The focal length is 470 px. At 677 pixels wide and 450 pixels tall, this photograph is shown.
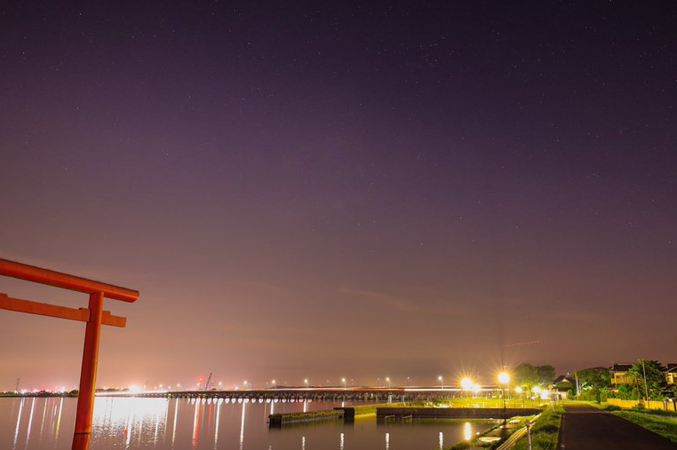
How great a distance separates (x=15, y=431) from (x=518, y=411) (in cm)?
6500

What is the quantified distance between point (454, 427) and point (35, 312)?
158 ft

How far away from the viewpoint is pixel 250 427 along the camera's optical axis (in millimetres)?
67830

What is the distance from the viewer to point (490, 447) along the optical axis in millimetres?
29159

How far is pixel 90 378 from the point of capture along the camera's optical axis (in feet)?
139

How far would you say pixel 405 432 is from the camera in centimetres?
5448

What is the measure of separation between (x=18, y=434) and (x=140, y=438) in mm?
16163

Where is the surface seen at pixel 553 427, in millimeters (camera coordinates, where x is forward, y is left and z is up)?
(31240, -15997, -15134)

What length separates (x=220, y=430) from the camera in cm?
6179

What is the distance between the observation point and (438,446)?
40.3 m

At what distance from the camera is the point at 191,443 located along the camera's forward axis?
4735 centimetres

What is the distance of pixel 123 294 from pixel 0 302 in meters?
8.85

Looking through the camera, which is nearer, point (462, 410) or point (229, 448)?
point (229, 448)

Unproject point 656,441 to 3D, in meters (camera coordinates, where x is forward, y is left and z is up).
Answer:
(21.14, -16.62, -11.35)

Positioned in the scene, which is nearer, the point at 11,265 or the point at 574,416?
the point at 11,265

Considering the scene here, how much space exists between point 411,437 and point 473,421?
72.1ft

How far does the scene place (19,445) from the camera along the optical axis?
45782 millimetres

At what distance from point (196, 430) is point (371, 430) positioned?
77.3ft

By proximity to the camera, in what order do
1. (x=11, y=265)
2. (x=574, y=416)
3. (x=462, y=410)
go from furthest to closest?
(x=462, y=410) → (x=574, y=416) → (x=11, y=265)

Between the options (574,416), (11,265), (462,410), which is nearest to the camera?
(11,265)

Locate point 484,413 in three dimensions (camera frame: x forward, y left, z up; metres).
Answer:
(67.94, -23.19, -29.90)

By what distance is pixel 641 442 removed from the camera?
2093 centimetres
